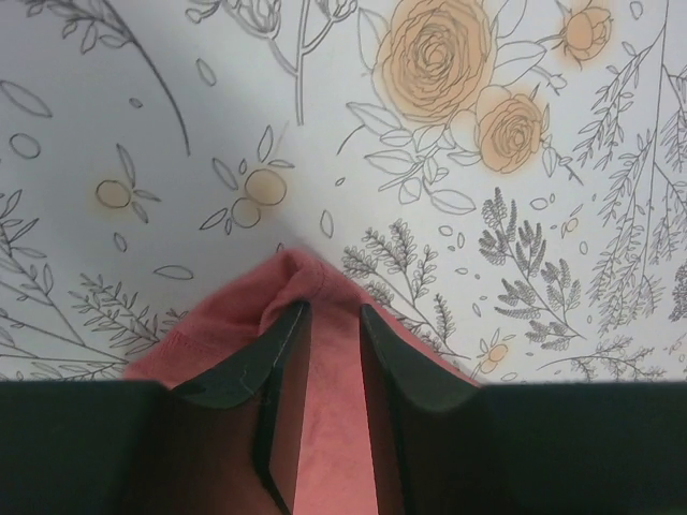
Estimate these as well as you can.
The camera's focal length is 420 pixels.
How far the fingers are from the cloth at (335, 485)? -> 9.5 cm.
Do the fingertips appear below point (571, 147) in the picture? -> Yes.
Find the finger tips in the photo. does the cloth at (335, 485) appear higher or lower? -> Lower.
